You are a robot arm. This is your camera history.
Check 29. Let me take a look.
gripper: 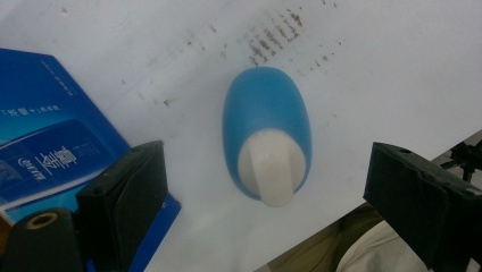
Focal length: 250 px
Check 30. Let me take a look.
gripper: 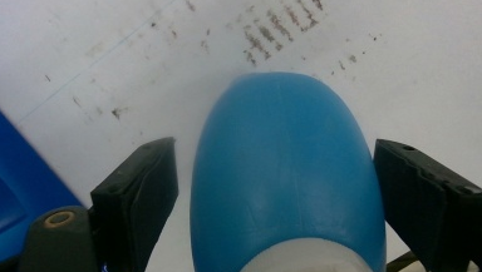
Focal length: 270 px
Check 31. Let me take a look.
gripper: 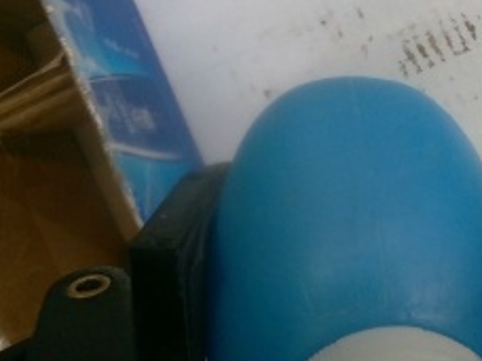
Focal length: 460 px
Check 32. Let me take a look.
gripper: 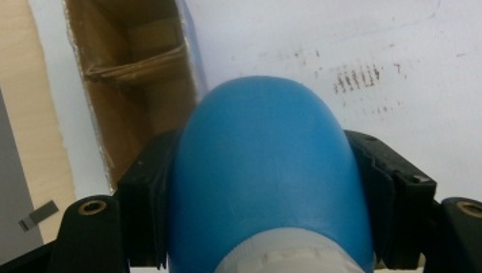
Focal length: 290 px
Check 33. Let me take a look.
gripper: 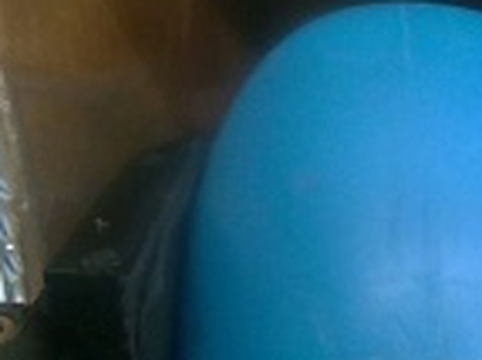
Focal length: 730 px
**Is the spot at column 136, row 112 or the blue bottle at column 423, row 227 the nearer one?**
blue bottle at column 423, row 227

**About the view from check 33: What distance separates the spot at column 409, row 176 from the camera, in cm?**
7.5

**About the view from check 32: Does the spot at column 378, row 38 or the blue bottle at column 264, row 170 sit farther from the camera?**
spot at column 378, row 38

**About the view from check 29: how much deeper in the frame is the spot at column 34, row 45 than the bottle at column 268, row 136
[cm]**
17.6

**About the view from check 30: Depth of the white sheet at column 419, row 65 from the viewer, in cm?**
21.8

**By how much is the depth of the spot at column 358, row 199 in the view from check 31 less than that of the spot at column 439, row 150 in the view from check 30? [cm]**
16.0

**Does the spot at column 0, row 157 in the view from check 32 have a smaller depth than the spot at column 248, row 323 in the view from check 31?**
No

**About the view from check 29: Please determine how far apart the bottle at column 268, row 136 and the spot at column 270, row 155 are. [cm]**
1.1

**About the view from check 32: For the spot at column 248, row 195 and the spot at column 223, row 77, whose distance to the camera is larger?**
spot at column 223, row 77

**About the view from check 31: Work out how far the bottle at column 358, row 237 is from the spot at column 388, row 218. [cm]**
0.6

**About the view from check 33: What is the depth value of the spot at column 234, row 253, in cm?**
8.0

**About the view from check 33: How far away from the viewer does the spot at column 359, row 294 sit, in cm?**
7.1

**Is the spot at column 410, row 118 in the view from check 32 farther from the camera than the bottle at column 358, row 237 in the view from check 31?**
Yes

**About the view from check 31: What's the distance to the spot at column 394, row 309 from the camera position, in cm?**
6.5

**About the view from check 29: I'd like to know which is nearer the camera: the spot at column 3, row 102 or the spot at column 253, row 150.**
spot at column 253, row 150

